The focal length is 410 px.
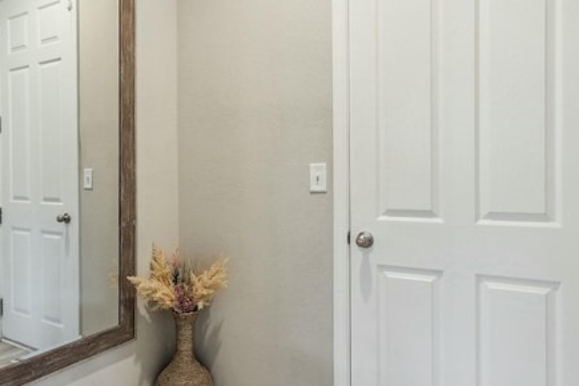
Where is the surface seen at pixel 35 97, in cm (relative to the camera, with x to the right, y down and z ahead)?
(-92, -34, 140)

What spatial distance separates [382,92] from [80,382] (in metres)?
1.61

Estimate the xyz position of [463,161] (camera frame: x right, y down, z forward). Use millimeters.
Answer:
(602, -111, 1448)

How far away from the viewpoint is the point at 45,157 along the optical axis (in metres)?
1.44

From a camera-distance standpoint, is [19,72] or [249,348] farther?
[249,348]

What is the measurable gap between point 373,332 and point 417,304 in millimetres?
207

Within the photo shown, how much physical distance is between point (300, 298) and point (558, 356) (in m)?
0.89

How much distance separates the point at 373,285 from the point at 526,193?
0.61 m

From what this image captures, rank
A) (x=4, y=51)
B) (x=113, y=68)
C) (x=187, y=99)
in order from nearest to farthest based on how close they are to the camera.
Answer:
(x=4, y=51)
(x=113, y=68)
(x=187, y=99)

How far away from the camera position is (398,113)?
5.03 feet

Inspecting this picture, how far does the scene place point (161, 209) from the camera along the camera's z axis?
1907 millimetres

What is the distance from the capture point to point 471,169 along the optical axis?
144 cm

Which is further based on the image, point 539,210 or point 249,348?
point 249,348

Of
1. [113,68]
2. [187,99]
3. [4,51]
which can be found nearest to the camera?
[4,51]

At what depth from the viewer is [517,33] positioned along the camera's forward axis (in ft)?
4.46

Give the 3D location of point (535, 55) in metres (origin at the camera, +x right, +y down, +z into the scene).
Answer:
(0.79, -0.44, 1.34)

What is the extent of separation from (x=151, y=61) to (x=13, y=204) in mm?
865

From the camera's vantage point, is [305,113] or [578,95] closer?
[578,95]

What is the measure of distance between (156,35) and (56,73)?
543mm

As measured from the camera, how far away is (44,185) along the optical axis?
144 centimetres

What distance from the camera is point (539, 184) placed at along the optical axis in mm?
1355

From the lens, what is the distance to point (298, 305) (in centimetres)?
175

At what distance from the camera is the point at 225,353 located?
1921 mm
